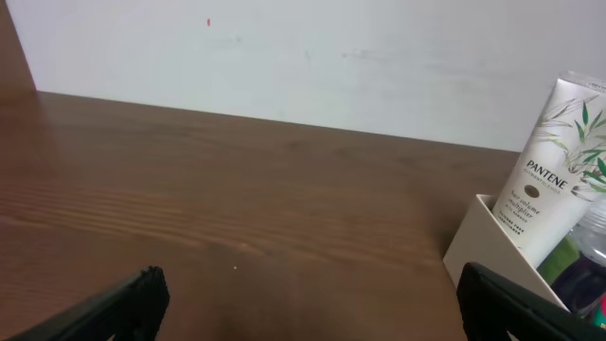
Prompt: In 3D, how far are the fingertips from the Pantene tube at x=556, y=181 (millimeters)?
Response: roughly 223 mm

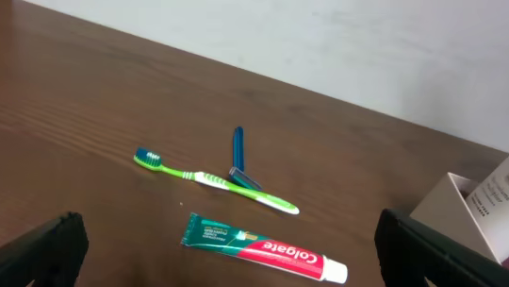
Prompt: In 3D, how far are the fingertips from the toothbrush at x=147, y=159 (millimeters)?
Response: roughly 247 mm

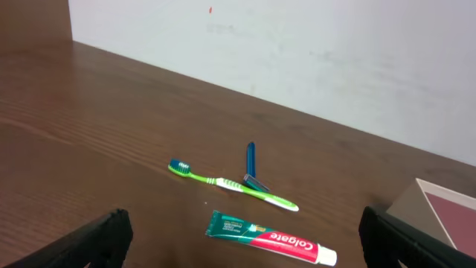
Prompt: In 3D, how far are the fingertips from the toothpaste at x=228, y=228 (millimeters)?
Response: roughly 187 mm

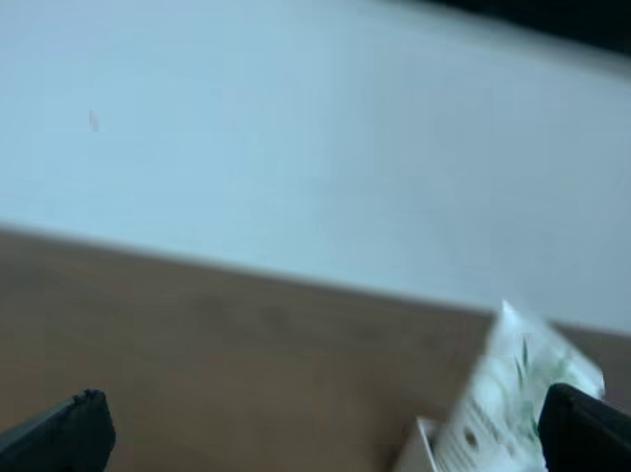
Prompt: In 3D, how far are the fingertips from the Pantene tube at x=486, y=451 (millimeters)?
Response: roughly 221 mm

